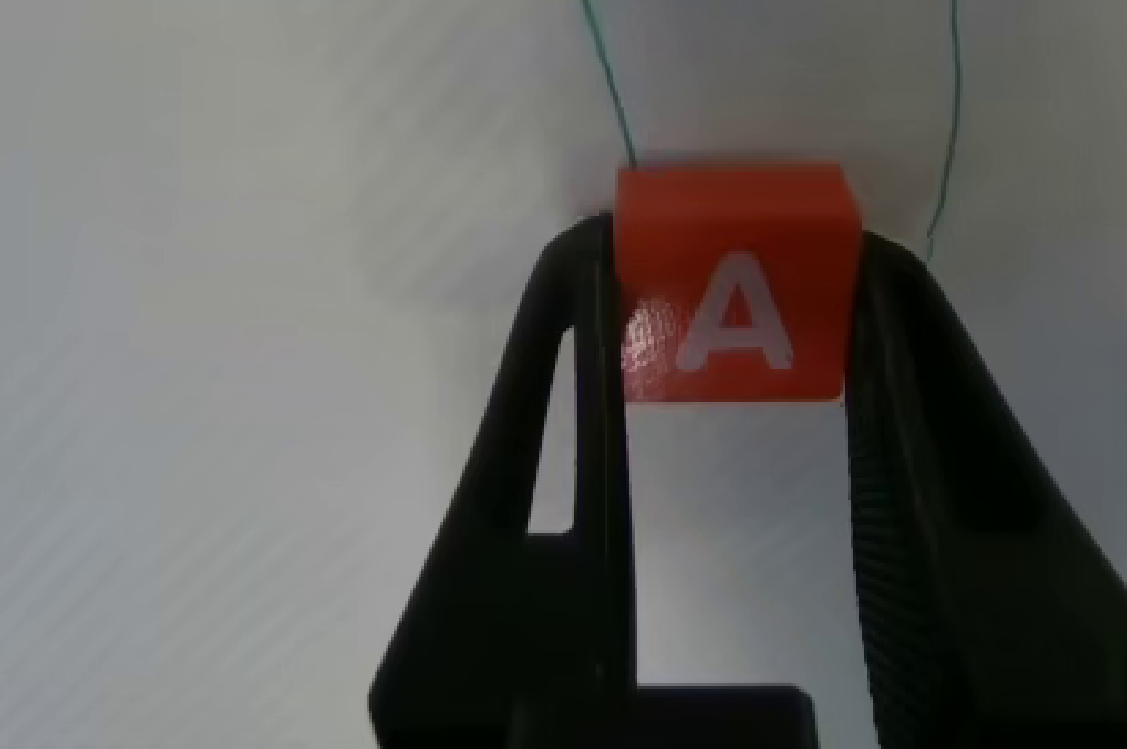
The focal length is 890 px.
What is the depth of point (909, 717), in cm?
7.5
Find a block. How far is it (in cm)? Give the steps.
Pixel: (734, 233)
Edges: (622, 282), (854, 282)
Size in pixels = 854 - 622 = 232 px
Physical size ≈ 2.8 cm
Distance = focal length × physical size / size in pixels = 890 × 2.8 / 232 = 10.7 cm
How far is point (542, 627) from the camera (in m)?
0.070
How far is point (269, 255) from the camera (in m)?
0.126
